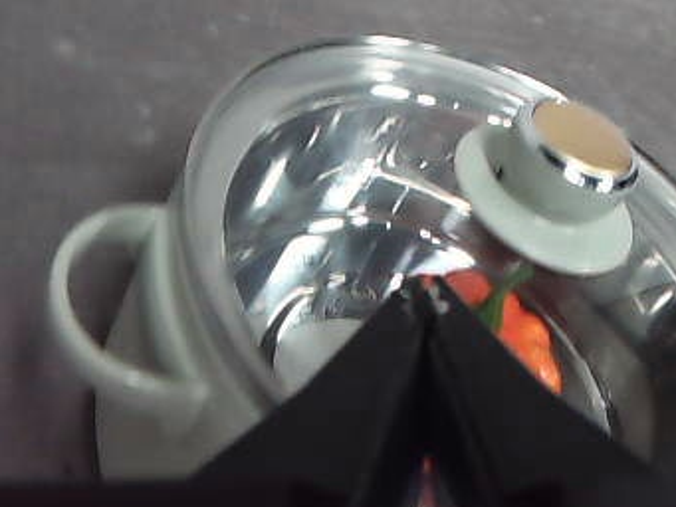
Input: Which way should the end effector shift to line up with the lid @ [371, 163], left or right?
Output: Left.
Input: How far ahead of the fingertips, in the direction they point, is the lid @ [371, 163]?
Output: 26 cm.
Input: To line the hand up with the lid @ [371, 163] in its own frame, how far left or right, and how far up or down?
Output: 2 cm left, then 9 cm down.
